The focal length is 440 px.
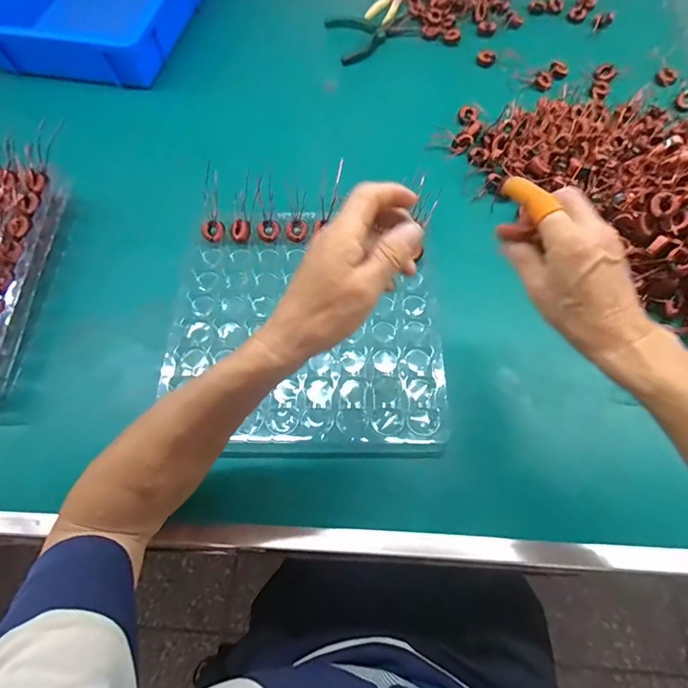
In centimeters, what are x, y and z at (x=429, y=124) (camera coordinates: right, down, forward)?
(13.4, -34.5, 69.3)

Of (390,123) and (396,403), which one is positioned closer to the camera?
(396,403)

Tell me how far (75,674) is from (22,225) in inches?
17.51

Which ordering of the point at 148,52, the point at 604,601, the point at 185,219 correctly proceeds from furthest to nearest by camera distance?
the point at 604,601 > the point at 148,52 > the point at 185,219

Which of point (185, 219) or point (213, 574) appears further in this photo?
point (213, 574)

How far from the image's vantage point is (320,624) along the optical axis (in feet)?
1.436

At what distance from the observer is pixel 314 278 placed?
28.4 centimetres

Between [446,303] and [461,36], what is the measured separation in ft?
1.618

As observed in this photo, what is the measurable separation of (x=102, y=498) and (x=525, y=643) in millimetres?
430

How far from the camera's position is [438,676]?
0.418 m

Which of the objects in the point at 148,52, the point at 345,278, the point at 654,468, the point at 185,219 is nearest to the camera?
the point at 345,278

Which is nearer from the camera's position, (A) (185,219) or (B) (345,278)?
(B) (345,278)

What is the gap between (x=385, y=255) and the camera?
0.937ft

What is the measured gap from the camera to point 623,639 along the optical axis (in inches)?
37.46

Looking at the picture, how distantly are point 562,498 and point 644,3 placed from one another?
0.813 meters

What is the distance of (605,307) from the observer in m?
0.302

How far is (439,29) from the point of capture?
27.58 inches

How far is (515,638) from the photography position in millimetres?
451

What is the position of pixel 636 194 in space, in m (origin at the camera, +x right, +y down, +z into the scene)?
(0.313, -0.160, 0.471)

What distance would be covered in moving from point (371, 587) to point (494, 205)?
1.533ft

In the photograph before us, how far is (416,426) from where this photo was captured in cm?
43.0

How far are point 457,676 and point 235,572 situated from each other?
2.354ft

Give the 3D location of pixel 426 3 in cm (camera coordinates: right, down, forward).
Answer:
(13.6, -56.0, 72.6)
